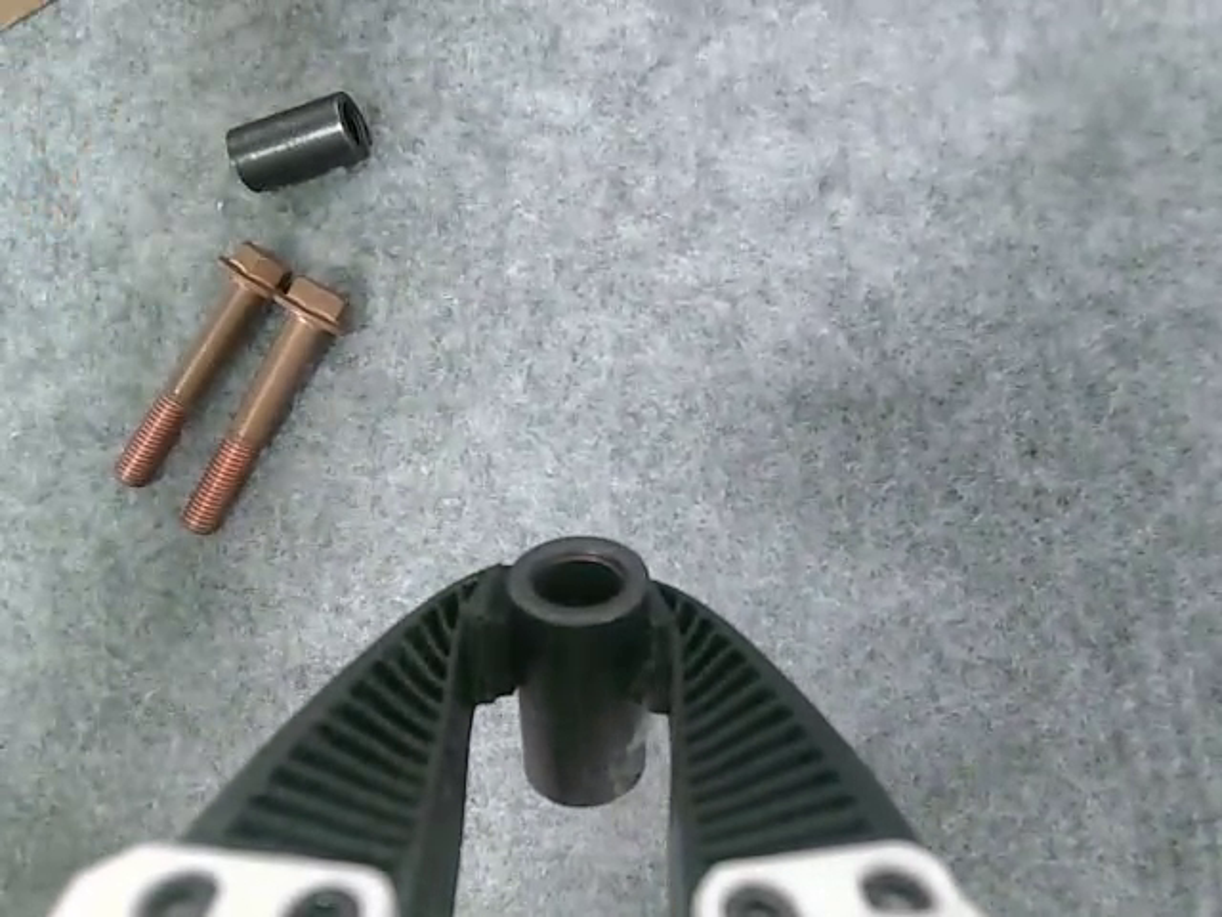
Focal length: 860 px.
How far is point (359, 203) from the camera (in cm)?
24.1
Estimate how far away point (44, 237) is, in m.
0.260
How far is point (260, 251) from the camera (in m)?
0.232
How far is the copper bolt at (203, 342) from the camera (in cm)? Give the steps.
Actual size ≈ 7.3 cm
Opposite edges: (117, 472), (265, 251)
Apparent size = √((265 − 117)² + (472 − 251)²) = 266 px
Depth = focal length × actual size / apparent size = 860 × 7.3 / 266 = 23.6 cm
